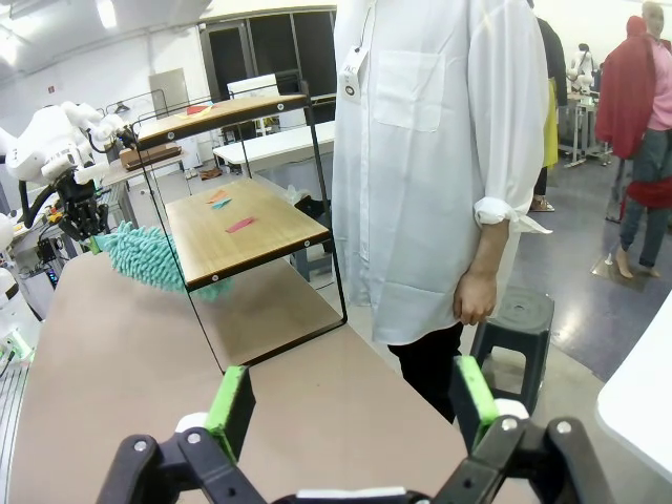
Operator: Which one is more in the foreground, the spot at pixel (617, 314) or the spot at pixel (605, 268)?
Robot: the spot at pixel (617, 314)
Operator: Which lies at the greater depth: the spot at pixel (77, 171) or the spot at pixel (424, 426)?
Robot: the spot at pixel (77, 171)
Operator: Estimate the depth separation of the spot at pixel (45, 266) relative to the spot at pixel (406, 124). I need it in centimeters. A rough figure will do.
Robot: about 151cm
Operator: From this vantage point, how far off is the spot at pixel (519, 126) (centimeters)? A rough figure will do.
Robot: about 50cm
